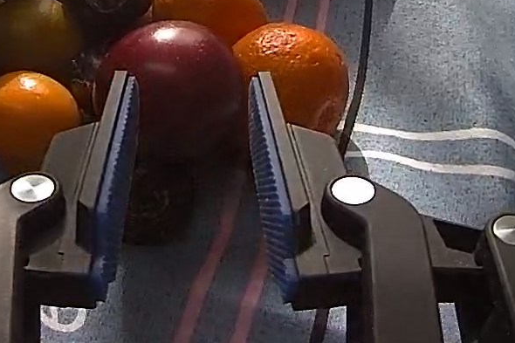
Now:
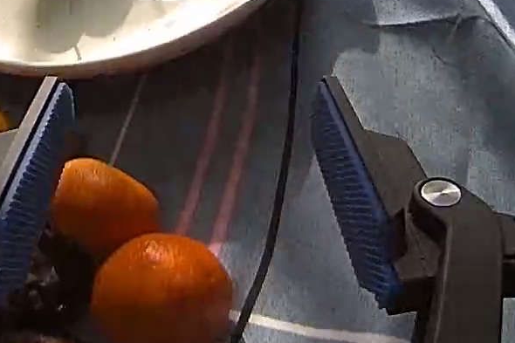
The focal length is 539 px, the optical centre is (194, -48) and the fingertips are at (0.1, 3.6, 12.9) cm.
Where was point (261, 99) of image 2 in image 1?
out of view
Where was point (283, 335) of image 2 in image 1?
[389, 139]
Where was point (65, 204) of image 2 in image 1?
out of view
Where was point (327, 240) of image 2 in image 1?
[418, 60]
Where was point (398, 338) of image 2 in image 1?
[501, 132]
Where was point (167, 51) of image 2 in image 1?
out of view
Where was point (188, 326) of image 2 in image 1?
[316, 112]
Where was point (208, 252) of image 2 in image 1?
[328, 43]
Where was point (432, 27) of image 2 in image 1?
out of view
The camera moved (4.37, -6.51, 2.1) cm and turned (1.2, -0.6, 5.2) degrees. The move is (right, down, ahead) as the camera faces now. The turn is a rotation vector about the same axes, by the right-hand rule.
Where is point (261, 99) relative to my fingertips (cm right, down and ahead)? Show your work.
Same point in image 1: out of view, so can't triangulate
Estimated depth: about 23.1 cm
Right of the camera: about 2.9 cm
Down from the camera: about 6.5 cm
From the fingertips = (right, down, depth) - fingertips = (2.9, 6.5, 23.1) - (0.1, 3.6, 12.9) = (2.8, 2.9, 10.2) cm
Between the fingers? no
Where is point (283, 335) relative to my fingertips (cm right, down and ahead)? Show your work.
Same point in image 1: (389, 139)
Lens distortion: too large to triangulate
Estimated depth: about 14.1 cm
Right of the camera: about 2.9 cm
Down from the camera: about 12.4 cm
From the fingertips = (right, down, depth) - fingertips = (2.9, 12.4, 14.1) - (0.1, 3.6, 12.9) = (2.8, 8.8, 1.2) cm
Between the fingers? no
